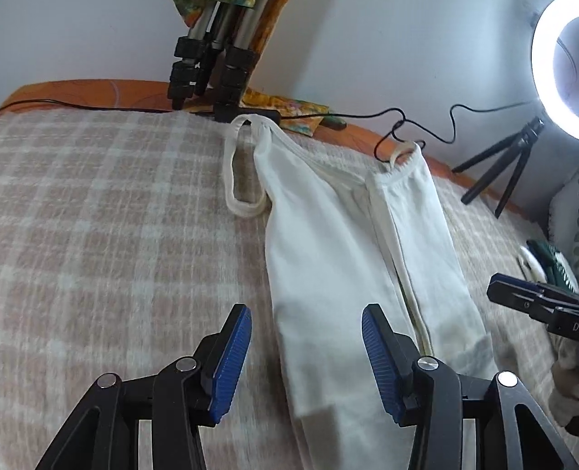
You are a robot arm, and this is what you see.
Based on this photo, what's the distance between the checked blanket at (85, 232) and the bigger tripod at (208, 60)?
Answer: 20.5 centimeters
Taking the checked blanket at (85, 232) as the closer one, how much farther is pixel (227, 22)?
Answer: 5.9 centimeters
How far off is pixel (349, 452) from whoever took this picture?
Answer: 10.8 centimeters
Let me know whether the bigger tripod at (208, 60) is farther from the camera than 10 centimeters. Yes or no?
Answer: Yes
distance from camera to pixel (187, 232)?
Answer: 16.6 centimeters
